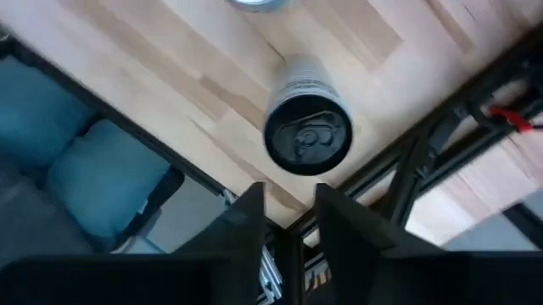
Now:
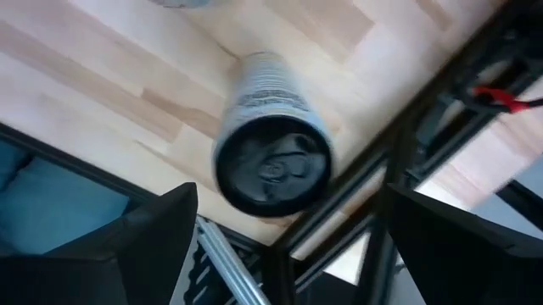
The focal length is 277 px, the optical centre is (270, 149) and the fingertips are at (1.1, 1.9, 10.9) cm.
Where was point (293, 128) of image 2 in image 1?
[326, 107]
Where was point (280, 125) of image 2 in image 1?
[316, 104]
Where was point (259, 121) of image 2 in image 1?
[301, 97]
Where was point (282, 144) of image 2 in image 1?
[316, 118]
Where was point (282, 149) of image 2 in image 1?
[315, 121]
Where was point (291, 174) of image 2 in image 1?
[318, 142]
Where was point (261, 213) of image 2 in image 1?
[292, 171]
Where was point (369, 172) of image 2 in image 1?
[381, 173]
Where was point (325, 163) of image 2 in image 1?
[346, 138]
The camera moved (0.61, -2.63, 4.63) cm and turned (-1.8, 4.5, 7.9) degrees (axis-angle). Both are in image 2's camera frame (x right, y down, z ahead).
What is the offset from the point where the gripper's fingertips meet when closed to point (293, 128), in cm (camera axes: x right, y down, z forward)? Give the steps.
In image 1: (326, 107)
Lens distortion: small
Corrected for the turn = (326, 107) rotated by (1.8, -4.5, -7.9) degrees = (297, 93)
Disparity in y = 93 - 128 = -35 px
Pixels from centre = 93 - 149 = -56 px
Depth = (focal length · move down - pixels from centre · move ahead) / disparity = (277 · (-2.63) - (-56) · 4.63) / (-35) = (-728.51 - (-259.28)) / (-35) = -469.23 / (-35) = 13.4 cm
Right of the camera = (x - centre x) · depth / focal length = (293 - 270) · 13.4 / 277 = 1.1 cm
Down from the camera = (y - centre y) · depth / focal length = (128 - 149) · 13.4 / 277 = -1.0 cm
Offset = (right, down, depth) - fingertips = (1.1, -1.0, 13.4) - (1.1, 1.9, 10.9) = (0.0, -2.9, 2.5) cm
Between the fingers? no
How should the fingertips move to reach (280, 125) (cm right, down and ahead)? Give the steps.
In image 1: (316, 104)
Lens distortion: small
Corrected for the turn = (316, 104) rotated by (1.8, -4.5, -7.9) degrees = (287, 91)
Disparity in y = 91 - 125 = -34 px
Pixels from centre = 91 - 149 = -58 px
Depth = (focal length · move down - pixels from centre · move ahead) / disparity = (277 · (-2.63) - (-58) · 4.63) / (-34) = (-728.51 - (-268.54)) / (-34) = -459.97 / (-34) = 13.5 cm
Right of the camera = (x - centre x) · depth / focal length = (280 - 270) · 13.5 / 277 = 0.5 cm
Down from the camera = (y - centre y) · depth / focal length = (125 - 149) · 13.5 / 277 = -1.2 cm
Offset = (right, down, depth) - fingertips = (0.5, -1.2, 13.5) - (1.1, 1.9, 10.9) = (-0.6, -3.1, 2.6) cm
Between the fingers? no
